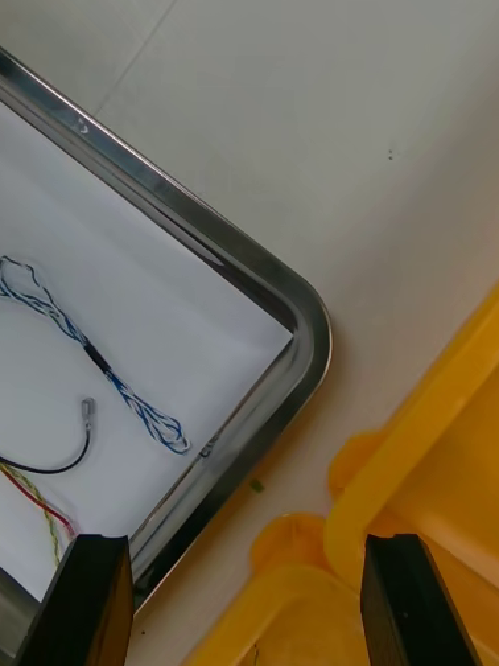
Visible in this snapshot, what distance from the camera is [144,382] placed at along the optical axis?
0.286m

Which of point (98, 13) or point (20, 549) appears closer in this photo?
point (98, 13)

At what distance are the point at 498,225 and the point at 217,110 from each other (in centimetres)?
15.9

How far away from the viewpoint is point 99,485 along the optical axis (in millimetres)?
296

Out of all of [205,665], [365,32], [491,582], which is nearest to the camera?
[205,665]

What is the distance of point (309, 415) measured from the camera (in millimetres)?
287

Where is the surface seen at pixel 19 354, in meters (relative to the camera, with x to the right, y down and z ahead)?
(-0.128, 0.012, 0.289)

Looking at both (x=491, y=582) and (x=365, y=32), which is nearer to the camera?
(x=365, y=32)

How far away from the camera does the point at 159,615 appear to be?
30.9cm

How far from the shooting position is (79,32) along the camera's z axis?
0.874ft

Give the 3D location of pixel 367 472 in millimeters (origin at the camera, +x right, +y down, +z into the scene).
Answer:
(49, 57, 219)

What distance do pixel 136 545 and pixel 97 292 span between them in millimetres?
140

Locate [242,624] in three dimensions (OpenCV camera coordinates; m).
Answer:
(-0.003, 0.125, 0.232)

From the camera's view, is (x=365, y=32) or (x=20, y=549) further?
(x=20, y=549)

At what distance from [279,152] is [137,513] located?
0.694ft

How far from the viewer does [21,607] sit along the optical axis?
0.300 meters

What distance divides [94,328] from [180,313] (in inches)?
1.90

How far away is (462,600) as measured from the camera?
0.251 m

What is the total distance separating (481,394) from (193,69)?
0.229 meters

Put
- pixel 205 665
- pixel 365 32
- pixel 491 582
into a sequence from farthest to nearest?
1. pixel 491 582
2. pixel 365 32
3. pixel 205 665

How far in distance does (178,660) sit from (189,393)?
0.159m

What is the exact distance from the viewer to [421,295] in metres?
0.274

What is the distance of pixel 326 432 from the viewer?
11.31 inches
